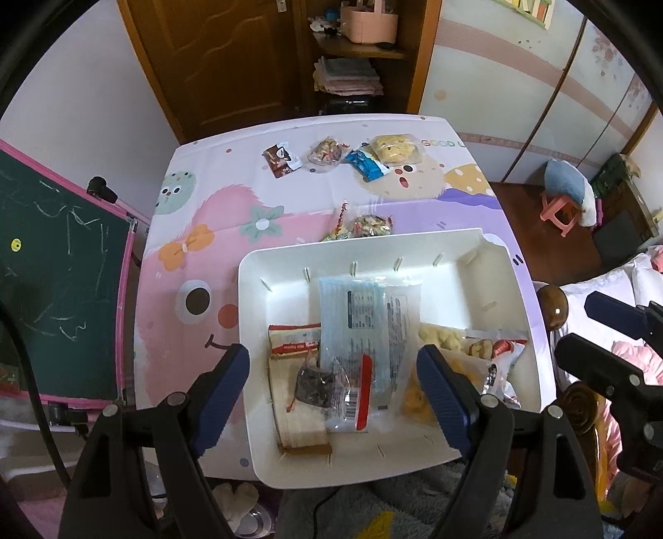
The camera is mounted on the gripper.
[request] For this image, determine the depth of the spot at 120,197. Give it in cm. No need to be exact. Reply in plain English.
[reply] Seen from the camera, the spot at 120,197 lies at a depth of 80 cm.
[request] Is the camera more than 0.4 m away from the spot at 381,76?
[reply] yes
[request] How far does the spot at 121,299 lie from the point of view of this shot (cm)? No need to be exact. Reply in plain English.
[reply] From the lens, the spot at 121,299 is about 48 cm away.
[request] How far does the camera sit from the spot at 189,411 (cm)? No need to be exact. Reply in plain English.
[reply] In camera coordinates, the spot at 189,411 has a depth of 7 cm.
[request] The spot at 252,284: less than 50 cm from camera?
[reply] yes
